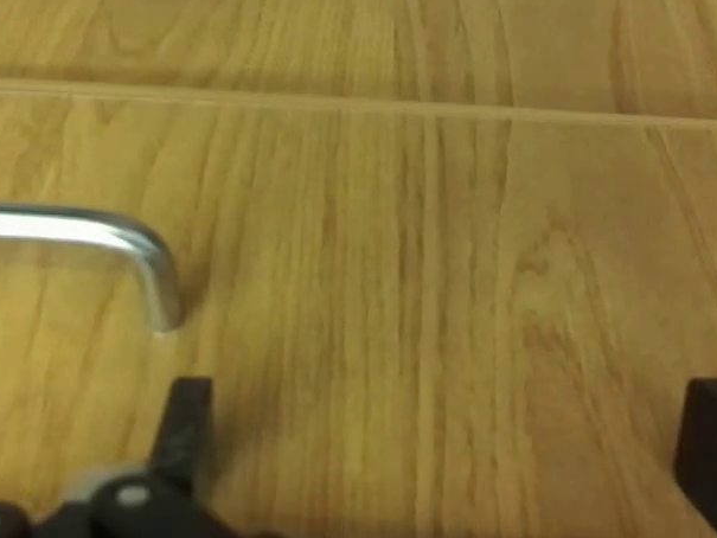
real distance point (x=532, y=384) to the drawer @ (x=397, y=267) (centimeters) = 4.1
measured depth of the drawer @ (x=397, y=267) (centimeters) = 20.2
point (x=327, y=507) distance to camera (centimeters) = 16.1
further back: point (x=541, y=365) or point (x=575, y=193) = point (x=575, y=193)
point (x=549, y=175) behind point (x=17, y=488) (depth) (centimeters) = 7.0
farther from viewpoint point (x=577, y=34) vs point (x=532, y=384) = point (x=577, y=34)
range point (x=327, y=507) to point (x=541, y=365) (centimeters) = 5.7
